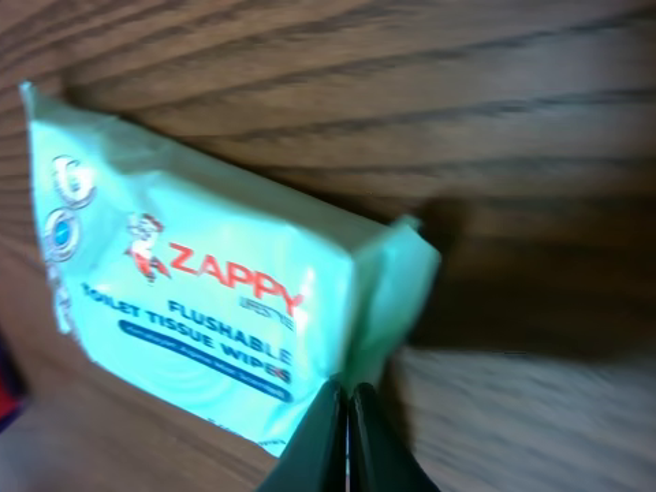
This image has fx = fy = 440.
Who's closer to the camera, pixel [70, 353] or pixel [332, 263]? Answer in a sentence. Depth-wise, of pixel [70, 353] and pixel [332, 263], the nearer is pixel [332, 263].
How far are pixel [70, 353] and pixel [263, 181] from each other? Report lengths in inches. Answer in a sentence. The vector from pixel [70, 353] to pixel [263, 181] has a length of 7.0 inches.
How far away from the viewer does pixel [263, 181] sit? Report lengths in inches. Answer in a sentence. In this image, the depth of pixel [263, 181] is roughly 4.1 inches.
